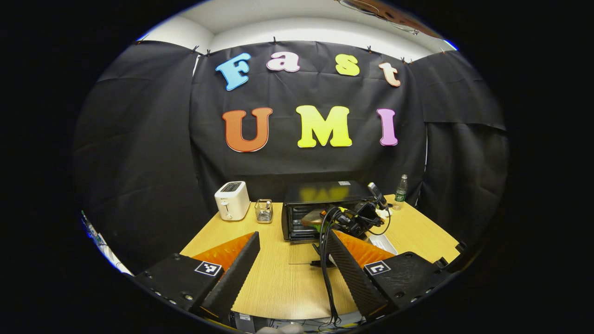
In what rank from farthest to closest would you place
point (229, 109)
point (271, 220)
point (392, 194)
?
point (392, 194)
point (229, 109)
point (271, 220)

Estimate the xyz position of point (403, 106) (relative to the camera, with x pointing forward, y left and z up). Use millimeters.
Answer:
(713, -740, 496)

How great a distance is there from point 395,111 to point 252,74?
0.94 meters

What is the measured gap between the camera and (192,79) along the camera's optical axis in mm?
602

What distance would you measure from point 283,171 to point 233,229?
1.409 ft

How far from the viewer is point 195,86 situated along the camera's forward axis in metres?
0.64

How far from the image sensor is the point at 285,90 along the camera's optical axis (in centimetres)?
73.6

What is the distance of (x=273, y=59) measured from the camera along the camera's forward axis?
0.67 m

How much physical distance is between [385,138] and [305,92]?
1.909ft

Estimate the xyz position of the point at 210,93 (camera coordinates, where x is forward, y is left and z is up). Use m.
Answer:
(0.685, 0.525, 0.545)

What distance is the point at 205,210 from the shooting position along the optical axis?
838 mm

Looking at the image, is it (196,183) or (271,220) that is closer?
(271,220)

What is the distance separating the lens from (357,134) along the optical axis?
0.80m

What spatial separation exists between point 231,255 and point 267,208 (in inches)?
21.49

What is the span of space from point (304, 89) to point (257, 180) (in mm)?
655

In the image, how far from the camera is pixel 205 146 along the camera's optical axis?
759 mm

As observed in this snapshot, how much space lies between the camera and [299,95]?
74.9 centimetres

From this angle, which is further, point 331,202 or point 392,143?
point 392,143

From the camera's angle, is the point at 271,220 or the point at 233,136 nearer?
the point at 271,220

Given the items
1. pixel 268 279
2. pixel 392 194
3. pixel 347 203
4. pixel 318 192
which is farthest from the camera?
pixel 392 194

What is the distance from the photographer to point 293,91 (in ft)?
2.43

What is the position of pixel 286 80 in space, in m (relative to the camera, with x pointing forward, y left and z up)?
(0.718, 0.054, 0.600)

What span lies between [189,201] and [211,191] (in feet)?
0.57
